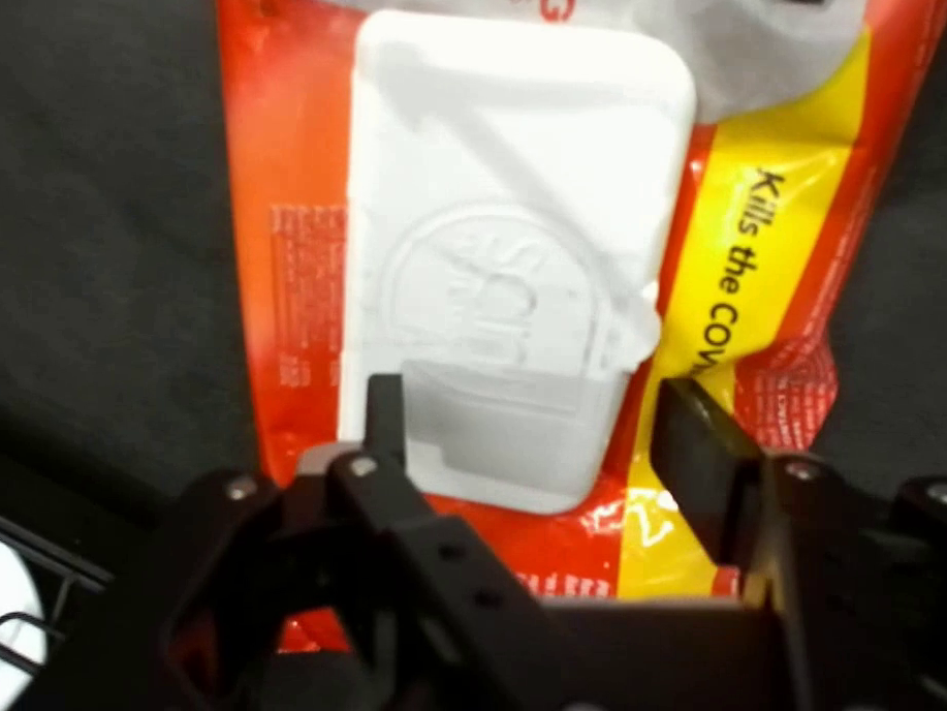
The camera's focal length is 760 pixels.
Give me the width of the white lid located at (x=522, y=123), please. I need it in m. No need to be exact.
The white lid located at (x=522, y=123) is approximately 0.07 m in width.
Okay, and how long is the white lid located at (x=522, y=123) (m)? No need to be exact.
Based on the photo, the length of the white lid located at (x=522, y=123) is estimated at 0.11 m.
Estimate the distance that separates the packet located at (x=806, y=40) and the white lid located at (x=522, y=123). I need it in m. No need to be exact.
The packet located at (x=806, y=40) and the white lid located at (x=522, y=123) are 0.05 m apart.
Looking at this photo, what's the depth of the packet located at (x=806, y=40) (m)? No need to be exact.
The distance between the lens and the packet located at (x=806, y=40) is 0.13 m.
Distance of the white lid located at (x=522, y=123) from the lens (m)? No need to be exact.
The range from the camera to the white lid located at (x=522, y=123) is 0.15 m.
